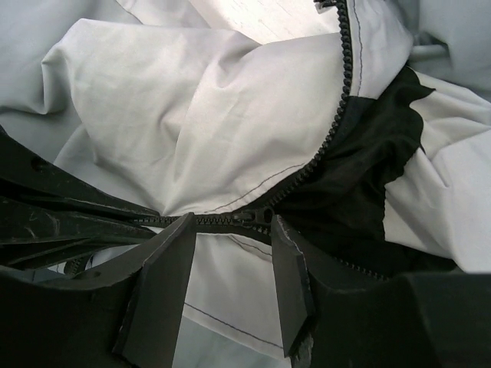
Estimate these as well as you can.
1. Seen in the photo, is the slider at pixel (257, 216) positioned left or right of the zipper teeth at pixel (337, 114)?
left
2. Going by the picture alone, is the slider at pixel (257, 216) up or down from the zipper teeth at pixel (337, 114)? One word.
down
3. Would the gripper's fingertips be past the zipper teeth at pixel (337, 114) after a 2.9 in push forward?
yes
